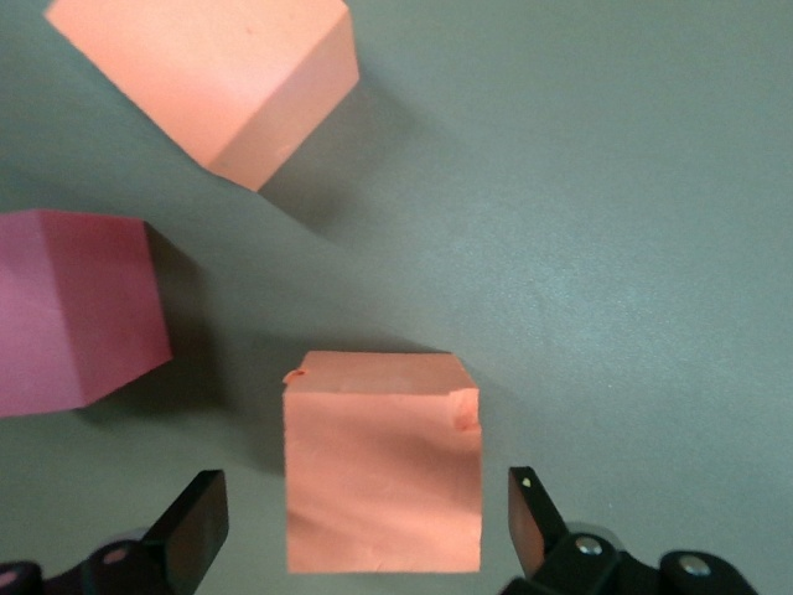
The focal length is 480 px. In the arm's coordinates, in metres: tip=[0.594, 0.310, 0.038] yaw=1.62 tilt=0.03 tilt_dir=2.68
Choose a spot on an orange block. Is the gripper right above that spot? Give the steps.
Orange block: at (382, 462)
Where the gripper would land: (367, 474)
Gap right in the image ≈ 0.005 m
Gap up in the image ≈ 0.010 m
Image right, in the arm's axes = (cos(yaw), sin(yaw)) = (cos(1.62), sin(1.62)) = (-0.049, 0.999)
Image up, in the arm's axes = (-sin(yaw), cos(yaw)) = (-0.999, -0.049)
Move = gap right · image right + gap up · image up = 0.005 · (-0.049, 0.999) + 0.010 · (-0.999, -0.049) = (-0.010, 0.005) m
Target = tip + move = (0.594, 0.310) + (-0.010, 0.005) = (0.584, 0.315) m
Length of the move = √((-0.010)² + 0.005²) = 0.011 m
Lined up (within 0.02 m)? 0.011 < 0.02, so yes
